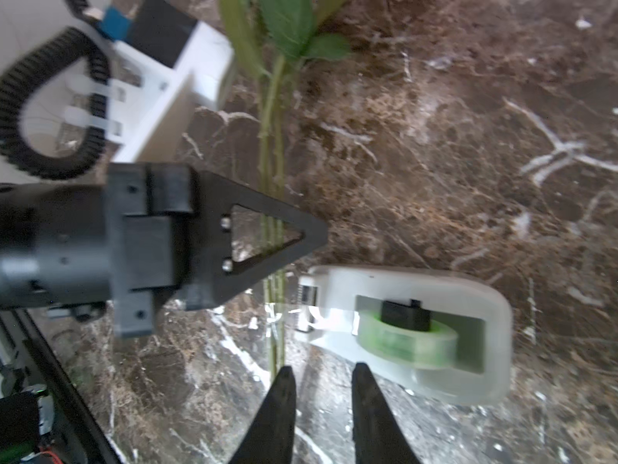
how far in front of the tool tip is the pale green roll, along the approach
0.8 inches
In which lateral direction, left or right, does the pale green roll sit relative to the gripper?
right
